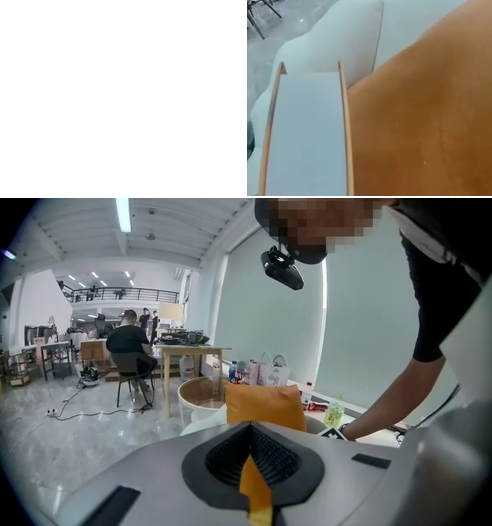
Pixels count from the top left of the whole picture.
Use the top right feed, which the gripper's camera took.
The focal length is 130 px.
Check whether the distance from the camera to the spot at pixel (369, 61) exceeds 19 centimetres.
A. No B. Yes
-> B
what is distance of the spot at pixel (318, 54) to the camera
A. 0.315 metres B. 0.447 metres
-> A
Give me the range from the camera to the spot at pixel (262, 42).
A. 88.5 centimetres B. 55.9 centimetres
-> A
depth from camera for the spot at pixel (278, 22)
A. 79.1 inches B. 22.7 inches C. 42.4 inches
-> C
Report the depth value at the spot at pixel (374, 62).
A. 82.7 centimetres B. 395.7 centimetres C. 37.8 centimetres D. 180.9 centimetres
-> C
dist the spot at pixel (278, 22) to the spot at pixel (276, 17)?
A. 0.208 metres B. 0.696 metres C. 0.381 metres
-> A
